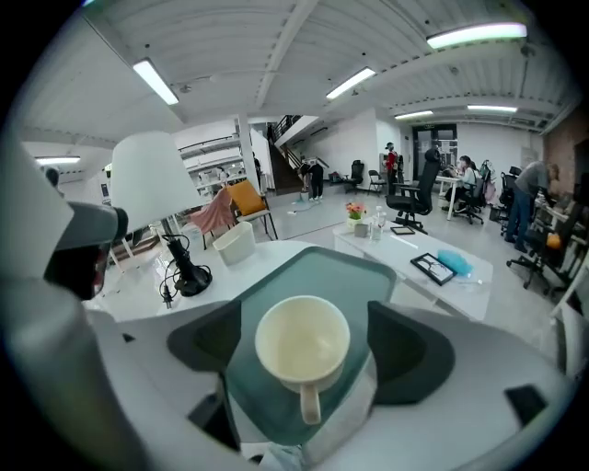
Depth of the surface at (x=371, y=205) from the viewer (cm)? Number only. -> 309.6
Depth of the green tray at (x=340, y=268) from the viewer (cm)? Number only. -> 31.8
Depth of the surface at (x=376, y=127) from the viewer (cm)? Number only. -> 327.5
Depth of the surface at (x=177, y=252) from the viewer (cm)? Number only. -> 26.9
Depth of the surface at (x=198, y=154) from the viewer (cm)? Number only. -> 266.0
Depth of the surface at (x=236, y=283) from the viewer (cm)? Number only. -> 31.2
